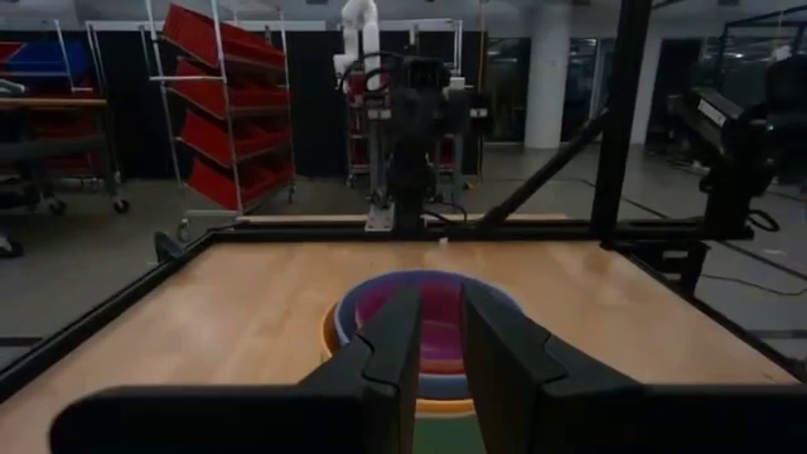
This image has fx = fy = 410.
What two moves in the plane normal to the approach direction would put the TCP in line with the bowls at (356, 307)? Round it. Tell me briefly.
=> About 5 cm to the left and 12 cm down.
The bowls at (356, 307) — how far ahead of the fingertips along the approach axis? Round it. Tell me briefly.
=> Looks like 20 cm.
